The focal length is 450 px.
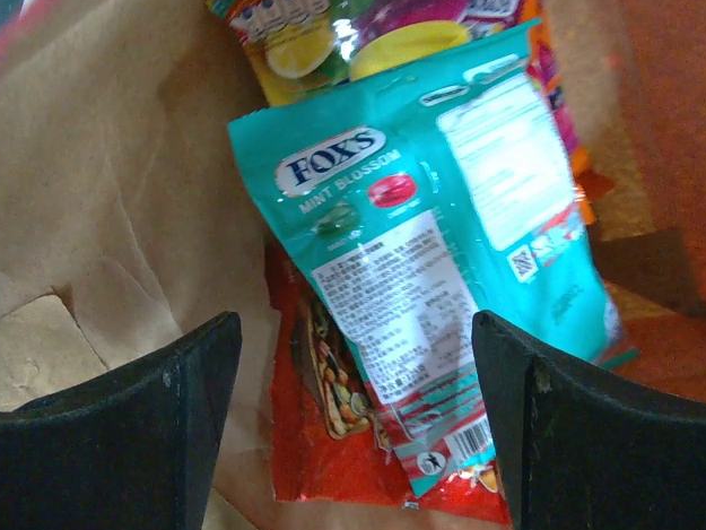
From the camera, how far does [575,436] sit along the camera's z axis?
0.077 m

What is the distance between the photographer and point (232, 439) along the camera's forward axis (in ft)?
0.613

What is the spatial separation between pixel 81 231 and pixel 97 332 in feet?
0.129

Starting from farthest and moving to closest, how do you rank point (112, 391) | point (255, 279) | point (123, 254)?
point (255, 279), point (123, 254), point (112, 391)

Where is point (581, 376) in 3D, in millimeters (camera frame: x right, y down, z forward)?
(46, 22, 87)

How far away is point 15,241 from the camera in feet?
0.524

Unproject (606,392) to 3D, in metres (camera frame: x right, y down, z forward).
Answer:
(0.046, 0.023, 0.078)

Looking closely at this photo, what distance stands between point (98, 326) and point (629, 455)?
166mm

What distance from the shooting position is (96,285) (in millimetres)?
163

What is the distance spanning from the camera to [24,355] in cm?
15.9

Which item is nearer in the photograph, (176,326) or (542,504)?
(542,504)

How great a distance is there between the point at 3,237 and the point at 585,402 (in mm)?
188

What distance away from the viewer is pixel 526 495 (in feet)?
0.329

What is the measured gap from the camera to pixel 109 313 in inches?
6.38

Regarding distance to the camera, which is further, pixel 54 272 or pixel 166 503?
pixel 54 272

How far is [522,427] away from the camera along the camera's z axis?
0.337 feet

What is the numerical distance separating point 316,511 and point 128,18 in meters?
0.213
